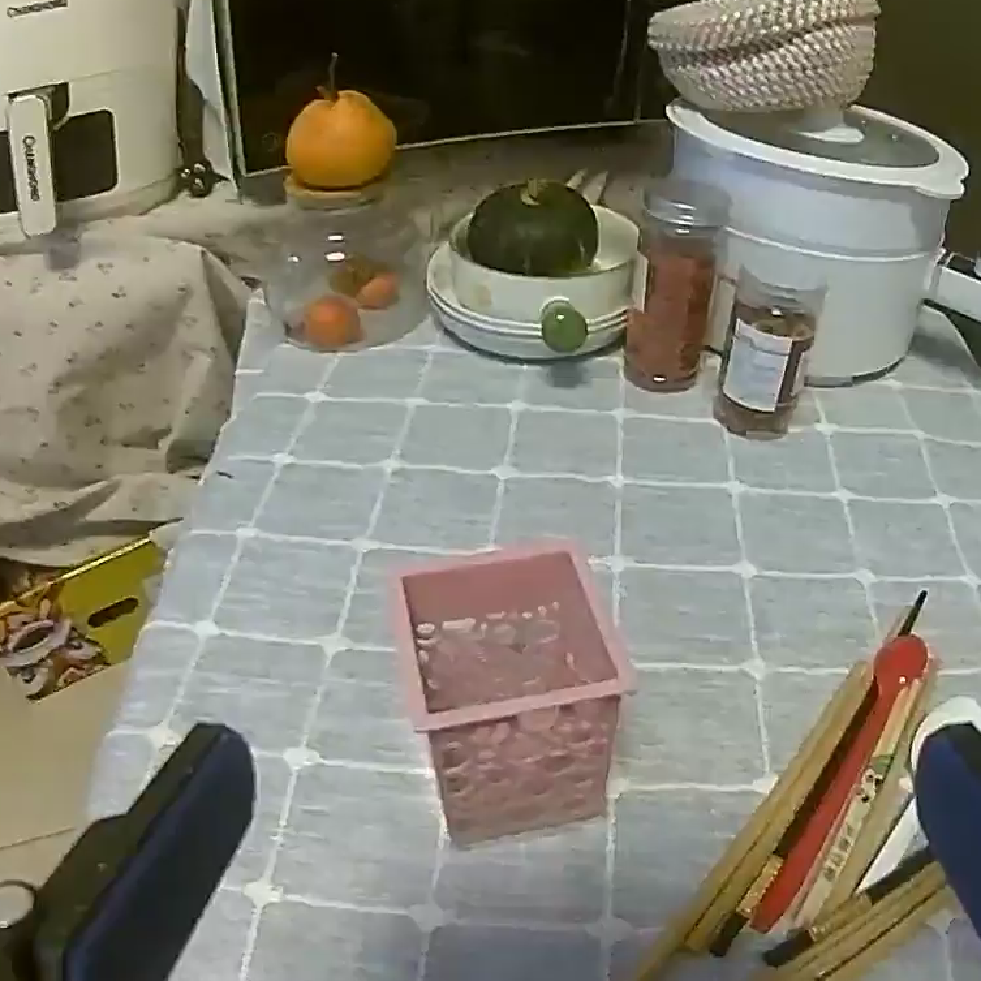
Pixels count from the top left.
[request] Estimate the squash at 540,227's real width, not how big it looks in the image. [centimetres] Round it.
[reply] About 10cm.
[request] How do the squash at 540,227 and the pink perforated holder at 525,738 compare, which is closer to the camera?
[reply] The pink perforated holder.
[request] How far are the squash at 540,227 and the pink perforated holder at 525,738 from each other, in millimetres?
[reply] About 404mm.
